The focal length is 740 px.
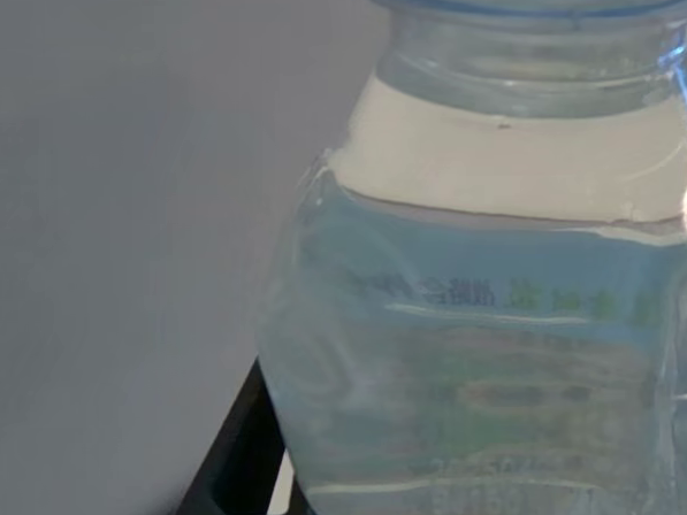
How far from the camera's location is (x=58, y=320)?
6.95 inches

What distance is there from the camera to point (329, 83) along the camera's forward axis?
20.8 centimetres

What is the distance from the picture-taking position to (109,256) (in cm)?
18.0

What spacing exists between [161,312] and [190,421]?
40mm

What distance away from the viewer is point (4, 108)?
0.497 feet

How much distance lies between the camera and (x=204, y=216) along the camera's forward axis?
0.195 m

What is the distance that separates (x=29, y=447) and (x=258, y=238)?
0.076 meters

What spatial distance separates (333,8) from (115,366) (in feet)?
0.349

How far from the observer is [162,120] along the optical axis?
17.6 cm

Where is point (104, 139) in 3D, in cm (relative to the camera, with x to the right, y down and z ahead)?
(-5.0, -2.5, 16.8)

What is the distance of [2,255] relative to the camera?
0.531 ft

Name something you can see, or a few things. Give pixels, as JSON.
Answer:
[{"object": "bottle", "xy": [531, 350]}]

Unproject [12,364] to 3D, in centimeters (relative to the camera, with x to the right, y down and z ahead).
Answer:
(-7.2, 2.4, 17.3)

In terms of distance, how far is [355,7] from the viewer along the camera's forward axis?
0.672 ft
